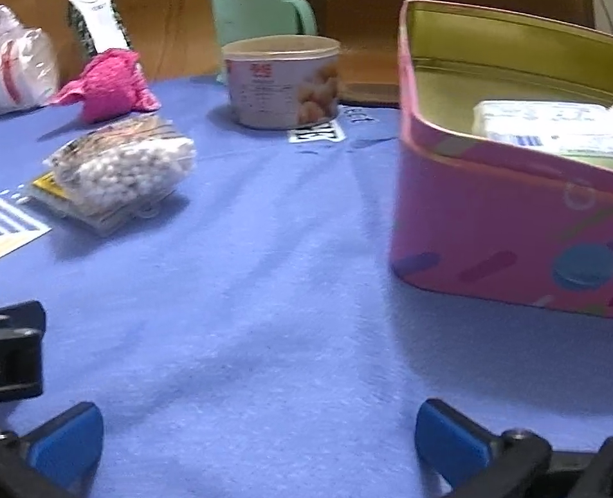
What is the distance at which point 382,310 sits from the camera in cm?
18.7

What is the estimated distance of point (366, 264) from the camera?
0.684ft

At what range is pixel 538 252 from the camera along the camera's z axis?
171 millimetres

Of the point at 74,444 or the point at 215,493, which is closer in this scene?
the point at 74,444

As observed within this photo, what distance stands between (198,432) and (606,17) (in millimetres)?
672

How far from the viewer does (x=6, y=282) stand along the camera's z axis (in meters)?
0.20

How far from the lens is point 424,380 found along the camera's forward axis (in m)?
0.16

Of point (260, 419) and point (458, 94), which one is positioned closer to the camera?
point (260, 419)

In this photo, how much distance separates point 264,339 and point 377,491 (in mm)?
71

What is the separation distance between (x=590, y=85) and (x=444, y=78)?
158mm

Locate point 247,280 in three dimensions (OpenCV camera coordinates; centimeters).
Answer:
(-2.5, 1.3, 20.1)

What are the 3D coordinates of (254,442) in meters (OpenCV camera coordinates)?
(-0.016, 0.060, 0.142)

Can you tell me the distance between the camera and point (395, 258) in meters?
0.20

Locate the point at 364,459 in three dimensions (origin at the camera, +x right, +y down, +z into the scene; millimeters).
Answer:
(19, 64, 137)

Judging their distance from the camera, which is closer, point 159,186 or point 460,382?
point 460,382

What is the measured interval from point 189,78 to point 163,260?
1.037ft

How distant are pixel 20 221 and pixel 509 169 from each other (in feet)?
0.83

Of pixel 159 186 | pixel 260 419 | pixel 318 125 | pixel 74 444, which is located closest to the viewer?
pixel 74 444

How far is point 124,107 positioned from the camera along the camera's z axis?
0.37 m

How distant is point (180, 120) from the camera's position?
347mm

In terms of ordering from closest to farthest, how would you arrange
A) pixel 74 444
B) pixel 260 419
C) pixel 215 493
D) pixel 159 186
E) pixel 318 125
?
pixel 74 444 → pixel 215 493 → pixel 260 419 → pixel 159 186 → pixel 318 125

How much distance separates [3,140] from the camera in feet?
1.19

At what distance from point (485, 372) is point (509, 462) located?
89mm
